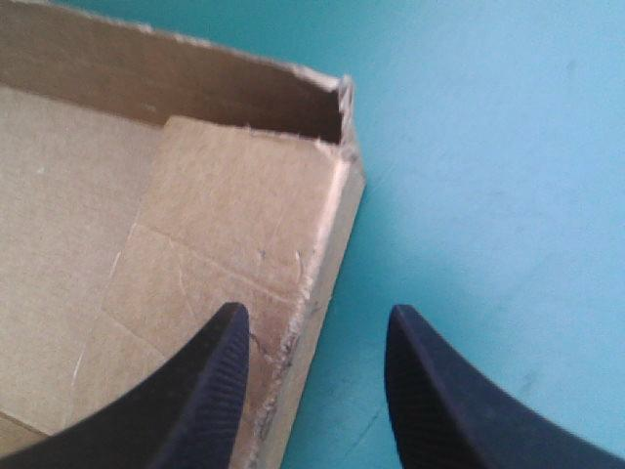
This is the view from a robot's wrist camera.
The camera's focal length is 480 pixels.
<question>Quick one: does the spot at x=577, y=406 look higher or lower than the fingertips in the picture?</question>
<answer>lower</answer>
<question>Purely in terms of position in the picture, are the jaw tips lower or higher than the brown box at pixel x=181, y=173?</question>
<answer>lower</answer>
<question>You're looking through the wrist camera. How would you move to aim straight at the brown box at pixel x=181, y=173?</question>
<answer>5.3 centimeters left and 2.0 centimeters up</answer>
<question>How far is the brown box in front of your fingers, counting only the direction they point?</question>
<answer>8.0 centimeters</answer>
